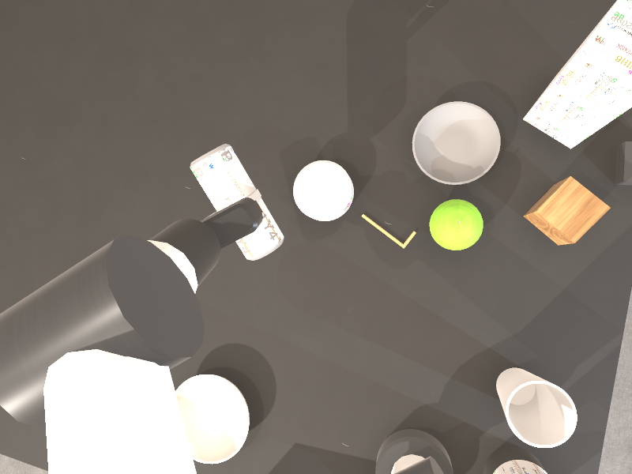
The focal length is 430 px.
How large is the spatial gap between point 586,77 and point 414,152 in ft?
0.715

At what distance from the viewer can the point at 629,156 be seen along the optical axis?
1.761 feet

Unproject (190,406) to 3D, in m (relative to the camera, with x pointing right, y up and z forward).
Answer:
(-0.192, -0.259, 0.652)

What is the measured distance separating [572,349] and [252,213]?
0.467 meters

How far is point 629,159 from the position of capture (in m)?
0.537

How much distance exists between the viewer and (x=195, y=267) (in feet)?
1.025

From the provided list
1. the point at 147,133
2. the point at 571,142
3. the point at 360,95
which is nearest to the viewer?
the point at 571,142

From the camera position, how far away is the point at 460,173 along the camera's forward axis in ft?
1.939

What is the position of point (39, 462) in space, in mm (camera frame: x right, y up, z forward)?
(-459, -375, 708)

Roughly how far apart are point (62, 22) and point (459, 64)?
2.230 feet

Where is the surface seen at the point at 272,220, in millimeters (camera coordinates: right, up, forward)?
(-51, 19, 509)

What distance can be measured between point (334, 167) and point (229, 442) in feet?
1.422

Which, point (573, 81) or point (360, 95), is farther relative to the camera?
point (360, 95)

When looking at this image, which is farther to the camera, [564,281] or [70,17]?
[70,17]

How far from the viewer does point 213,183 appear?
1.559 ft

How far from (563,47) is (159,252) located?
60.2cm

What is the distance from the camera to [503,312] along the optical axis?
1.892 ft

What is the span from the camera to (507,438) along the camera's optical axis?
567 millimetres

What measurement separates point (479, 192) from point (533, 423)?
0.299m

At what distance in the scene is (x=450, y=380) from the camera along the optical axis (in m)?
0.585

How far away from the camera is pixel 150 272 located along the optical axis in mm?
239

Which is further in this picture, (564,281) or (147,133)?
(147,133)

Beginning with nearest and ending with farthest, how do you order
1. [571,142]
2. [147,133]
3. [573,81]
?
[573,81]
[571,142]
[147,133]
